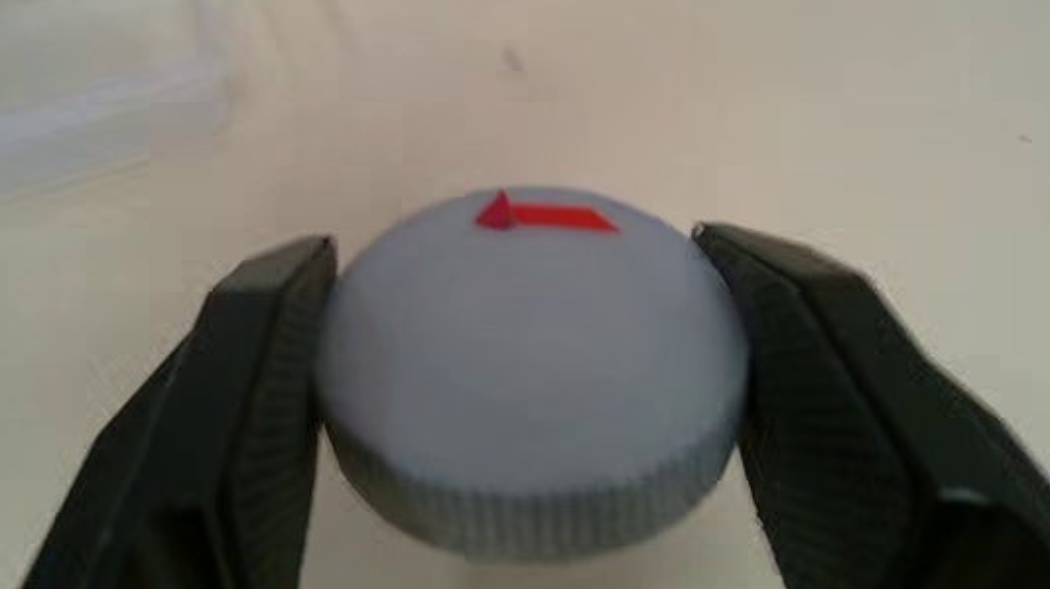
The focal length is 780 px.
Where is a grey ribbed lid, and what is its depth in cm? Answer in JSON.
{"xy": [532, 383], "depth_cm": 7.6}
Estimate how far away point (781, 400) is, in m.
0.076
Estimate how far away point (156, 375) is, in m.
0.072
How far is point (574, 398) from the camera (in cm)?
7.4
